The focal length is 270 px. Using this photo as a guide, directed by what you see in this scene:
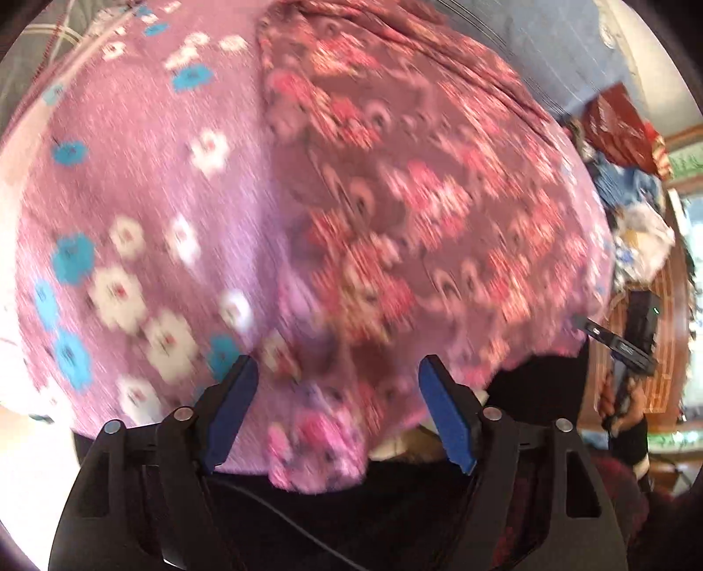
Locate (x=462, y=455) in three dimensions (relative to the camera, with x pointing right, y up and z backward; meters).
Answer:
(0.037, -0.051, -0.066)

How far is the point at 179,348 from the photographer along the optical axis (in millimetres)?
118

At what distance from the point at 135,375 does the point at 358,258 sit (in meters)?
0.140

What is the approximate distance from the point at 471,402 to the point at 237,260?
0.123 metres

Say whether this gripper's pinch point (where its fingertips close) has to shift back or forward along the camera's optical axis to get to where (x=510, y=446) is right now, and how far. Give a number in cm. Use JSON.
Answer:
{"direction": "back", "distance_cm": 7.4}

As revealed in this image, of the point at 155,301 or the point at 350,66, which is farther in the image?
the point at 350,66

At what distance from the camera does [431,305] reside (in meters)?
0.169

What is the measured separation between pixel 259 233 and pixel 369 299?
71 mm

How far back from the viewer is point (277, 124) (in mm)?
136

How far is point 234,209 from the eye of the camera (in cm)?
13.0

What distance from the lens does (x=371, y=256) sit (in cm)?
15.6

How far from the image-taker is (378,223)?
16.1cm

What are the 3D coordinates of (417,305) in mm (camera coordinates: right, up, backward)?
(48, -10, -166)

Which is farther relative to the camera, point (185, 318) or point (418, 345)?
point (418, 345)

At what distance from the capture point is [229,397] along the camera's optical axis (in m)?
0.082

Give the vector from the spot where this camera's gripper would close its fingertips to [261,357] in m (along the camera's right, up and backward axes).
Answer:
(-0.042, -0.001, -0.004)

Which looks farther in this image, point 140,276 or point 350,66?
point 350,66

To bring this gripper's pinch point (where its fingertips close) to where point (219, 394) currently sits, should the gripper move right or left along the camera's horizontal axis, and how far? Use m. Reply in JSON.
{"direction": "left", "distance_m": 0.041}

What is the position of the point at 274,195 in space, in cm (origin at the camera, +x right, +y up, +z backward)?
(-3.6, 5.0, -13.6)

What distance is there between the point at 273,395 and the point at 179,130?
16.8 centimetres

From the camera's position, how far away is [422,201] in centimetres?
17.1

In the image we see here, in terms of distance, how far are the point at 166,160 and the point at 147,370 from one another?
0.386 ft

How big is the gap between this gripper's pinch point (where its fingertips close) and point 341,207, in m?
0.084

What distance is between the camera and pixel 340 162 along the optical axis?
15.2 cm

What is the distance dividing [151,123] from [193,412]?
0.172 m
